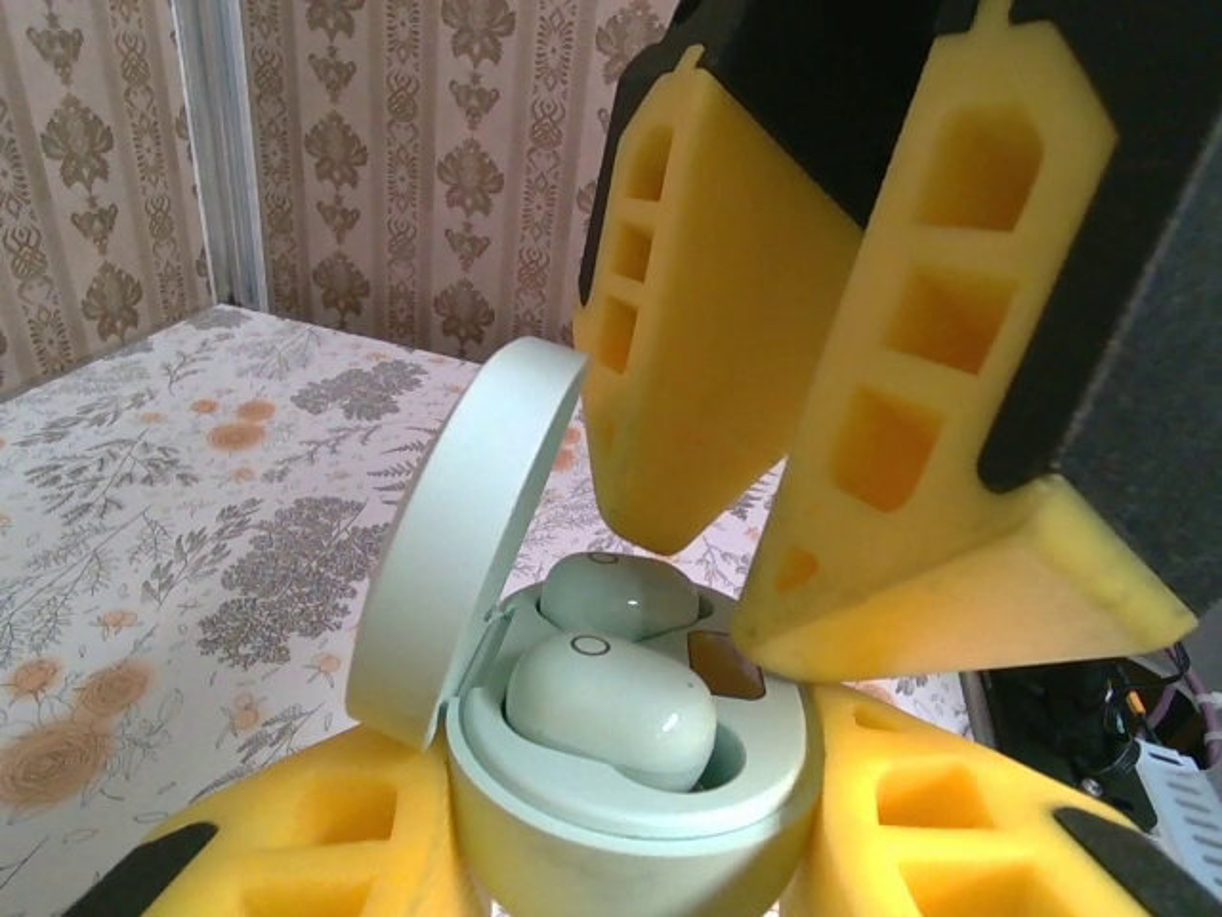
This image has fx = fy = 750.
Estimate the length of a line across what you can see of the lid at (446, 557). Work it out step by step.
True size ≈ 4.2 cm
Endpoints: (378, 727), (536, 338)
Apparent size = sqrt((536 - 378)^2 + (727 - 338)^2) = 420 px
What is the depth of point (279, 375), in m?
0.65
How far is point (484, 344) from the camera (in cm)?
79.3
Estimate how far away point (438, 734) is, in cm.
7.3
